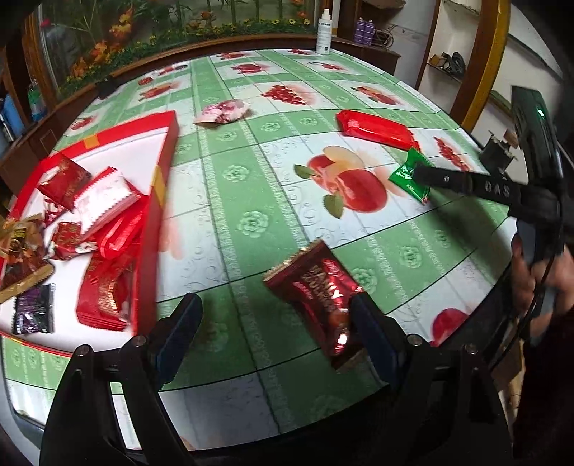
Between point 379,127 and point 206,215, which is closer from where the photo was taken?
point 206,215

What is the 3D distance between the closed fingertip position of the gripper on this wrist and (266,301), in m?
0.008

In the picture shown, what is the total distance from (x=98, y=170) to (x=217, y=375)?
0.25 m

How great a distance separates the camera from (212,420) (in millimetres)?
89

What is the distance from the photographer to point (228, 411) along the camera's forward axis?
9.3 centimetres

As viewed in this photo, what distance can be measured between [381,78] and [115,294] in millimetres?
641

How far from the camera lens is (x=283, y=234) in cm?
15.7

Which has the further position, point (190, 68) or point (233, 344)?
point (190, 68)

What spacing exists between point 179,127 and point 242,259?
0.21m

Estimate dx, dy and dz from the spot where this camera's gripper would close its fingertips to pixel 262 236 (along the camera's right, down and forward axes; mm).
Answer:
(-9, -34, 25)

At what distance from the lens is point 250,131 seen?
0.23 m

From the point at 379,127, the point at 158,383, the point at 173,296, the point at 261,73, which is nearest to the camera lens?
the point at 158,383

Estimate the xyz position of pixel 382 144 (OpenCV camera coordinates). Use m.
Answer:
(0.128, -0.109, 0.227)

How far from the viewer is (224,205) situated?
17.0 centimetres

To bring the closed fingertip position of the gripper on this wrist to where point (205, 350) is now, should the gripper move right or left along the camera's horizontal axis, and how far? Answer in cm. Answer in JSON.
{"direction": "left", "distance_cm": 4.2}

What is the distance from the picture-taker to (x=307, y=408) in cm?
9.5

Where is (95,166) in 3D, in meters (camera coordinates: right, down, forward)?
(-0.223, -0.086, 0.196)

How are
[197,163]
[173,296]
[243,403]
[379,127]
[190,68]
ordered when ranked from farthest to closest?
1. [190,68]
2. [379,127]
3. [197,163]
4. [173,296]
5. [243,403]

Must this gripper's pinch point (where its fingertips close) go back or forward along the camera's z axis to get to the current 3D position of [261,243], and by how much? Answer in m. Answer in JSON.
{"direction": "forward", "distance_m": 0.022}

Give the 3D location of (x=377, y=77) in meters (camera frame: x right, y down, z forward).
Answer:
(0.256, -0.401, 0.410)

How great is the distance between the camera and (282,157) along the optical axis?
203 mm

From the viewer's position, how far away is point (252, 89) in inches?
11.98

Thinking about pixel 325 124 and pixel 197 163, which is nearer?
pixel 197 163

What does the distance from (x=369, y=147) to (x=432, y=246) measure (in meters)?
0.13

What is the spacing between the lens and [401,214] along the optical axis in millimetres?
171

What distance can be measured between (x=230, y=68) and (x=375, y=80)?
1.113ft

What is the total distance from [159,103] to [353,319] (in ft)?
1.37
